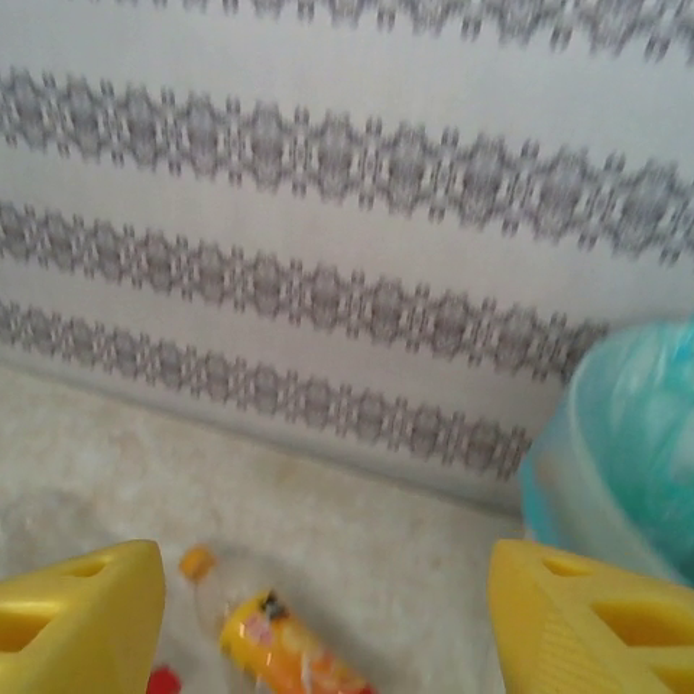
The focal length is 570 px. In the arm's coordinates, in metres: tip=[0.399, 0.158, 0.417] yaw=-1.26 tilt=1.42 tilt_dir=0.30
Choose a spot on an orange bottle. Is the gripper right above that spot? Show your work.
Orange bottle: at (281, 651)
Spot straight below the gripper: below the image
Offset right in the image: about -0.016 m
Offset up in the image: about 0.163 m
Image right, in the arm's axes = (cos(yaw), sin(yaw)) = (cos(-1.26), sin(-1.26)) = (0.306, -0.952)
Image up, in the arm's axes = (-sin(yaw), cos(yaw)) = (0.952, 0.306)
Move = offset right * image right + offset up * image up = -0.016 * (0.306, -0.952) + 0.163 * (0.952, 0.306) = (0.150, 0.065) m
Goal = tip + move = (0.399, 0.158) + (0.150, 0.065) = (0.549, 0.223) m
Distance to move = sqrt(0.150^2 + 0.065^2) = 0.163 m
Lined up (within 0.02 m)? 0.163 >= 0.02, so no
